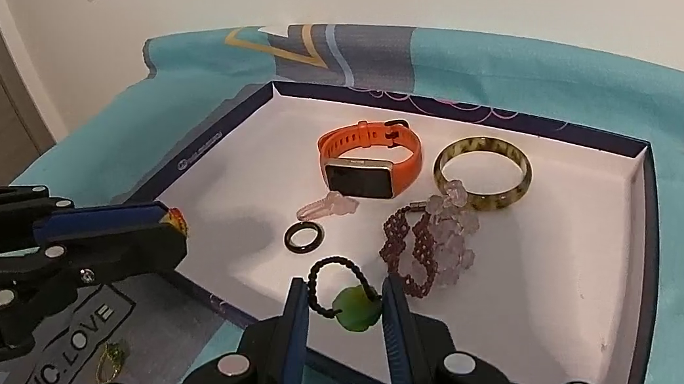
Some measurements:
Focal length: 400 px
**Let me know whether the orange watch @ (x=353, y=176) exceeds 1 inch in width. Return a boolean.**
True

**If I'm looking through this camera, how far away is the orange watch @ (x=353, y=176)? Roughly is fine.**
0.24 meters

